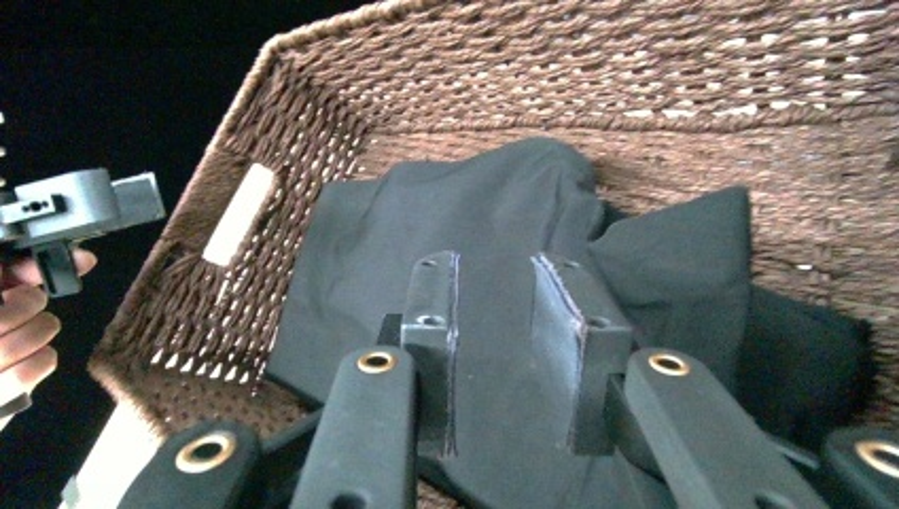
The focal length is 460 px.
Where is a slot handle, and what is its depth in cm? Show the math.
Pixel: (236, 215)
Edge pixels: (213, 264), (267, 168)
Span in the image = sqrt((267 - 213)^2 + (264 - 168)^2) = 110 px
Real span: about 8.5 cm
Distance from the camera = focal length * real span / span in the image = 460 * 8.5 / 110 = 35.5 cm
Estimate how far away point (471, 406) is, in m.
0.208
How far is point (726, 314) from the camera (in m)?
0.122
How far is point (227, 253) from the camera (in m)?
0.351
